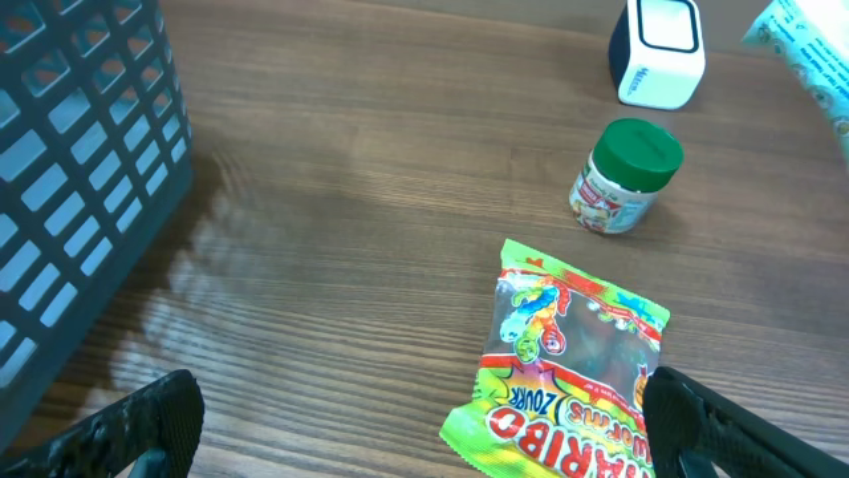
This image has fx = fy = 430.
Input: I need the grey basket at <96, 130> at the jar. Do I move it left or right in the picture?
Output: Right
Input: Quick check: is the jar less than 5 cm wide? (yes/no)
Output: No
